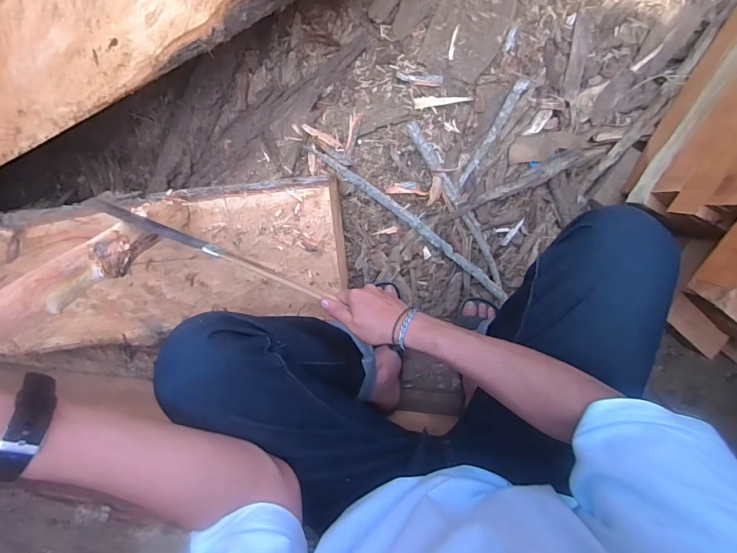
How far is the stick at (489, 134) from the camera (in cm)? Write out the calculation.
Opposite edges: (527, 79), (458, 187)
Real span ≈ 26.9 cm
Span in pixels = sqrt((527 - 458)^2 + (187 - 79)^2) = 128 px
Focal length ≈ 400 px
Depth = focal length * real span / span in pixels = 400 * 26.9 / 128 = 84.1 cm
